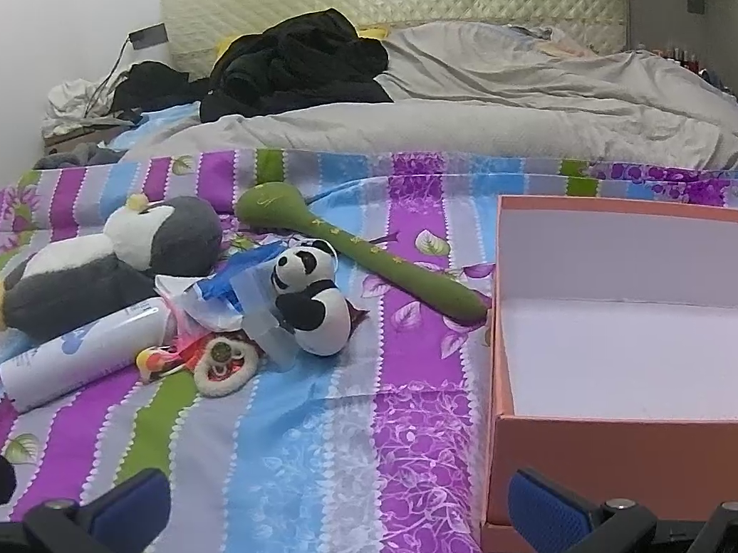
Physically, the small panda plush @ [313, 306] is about 104mm in length.
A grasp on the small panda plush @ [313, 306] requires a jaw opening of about 57mm.
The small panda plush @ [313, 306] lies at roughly 455mm from the camera.
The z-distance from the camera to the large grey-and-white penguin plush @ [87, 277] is 557mm.
